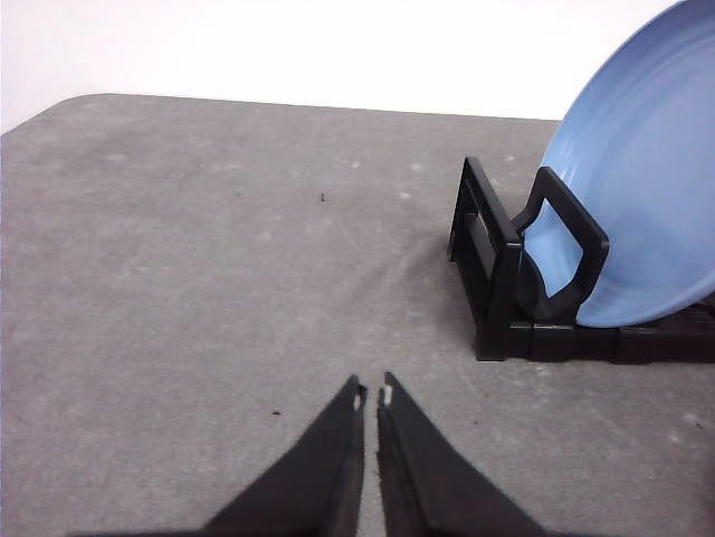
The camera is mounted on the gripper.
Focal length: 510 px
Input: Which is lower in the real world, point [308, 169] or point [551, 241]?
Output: point [308, 169]
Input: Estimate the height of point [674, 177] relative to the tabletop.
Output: 93mm
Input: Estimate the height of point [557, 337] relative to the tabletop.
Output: 20mm
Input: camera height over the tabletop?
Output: 207mm
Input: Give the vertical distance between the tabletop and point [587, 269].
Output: 59mm
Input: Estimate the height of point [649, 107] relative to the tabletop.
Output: 118mm
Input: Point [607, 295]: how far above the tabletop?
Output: 29mm
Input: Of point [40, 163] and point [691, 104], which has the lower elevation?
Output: point [40, 163]
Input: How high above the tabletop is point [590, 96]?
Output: 115mm
